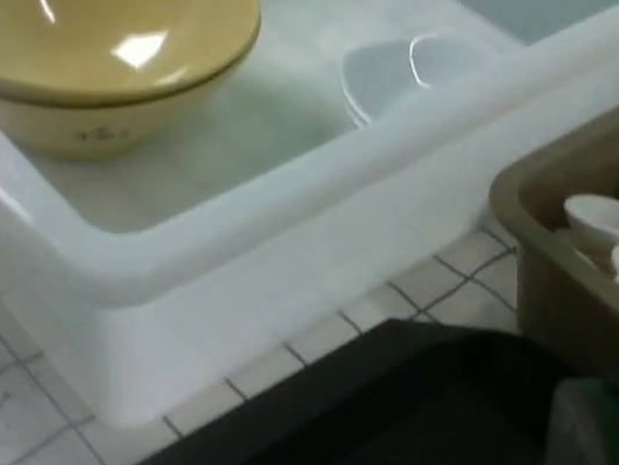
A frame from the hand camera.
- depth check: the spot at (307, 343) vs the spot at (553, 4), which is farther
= spot at (553, 4)
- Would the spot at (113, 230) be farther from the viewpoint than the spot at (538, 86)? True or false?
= True.
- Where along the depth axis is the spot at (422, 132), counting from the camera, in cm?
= 48.6
